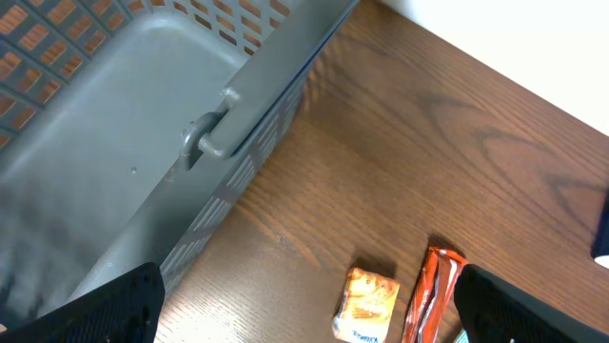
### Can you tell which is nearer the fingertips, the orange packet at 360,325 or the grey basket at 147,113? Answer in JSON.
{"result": "orange packet"}

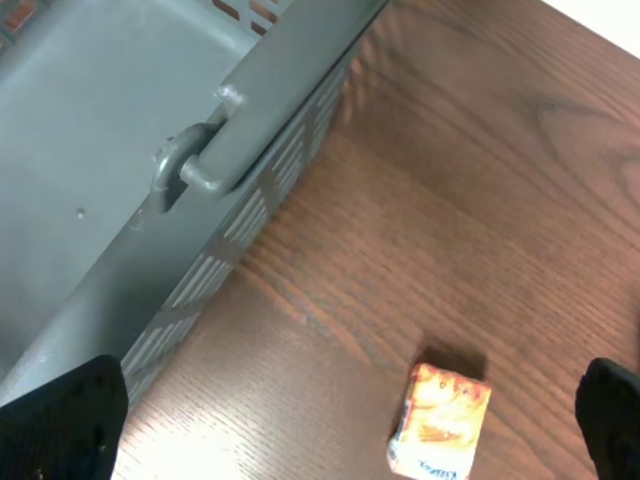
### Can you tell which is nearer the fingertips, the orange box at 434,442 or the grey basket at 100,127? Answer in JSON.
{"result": "orange box"}

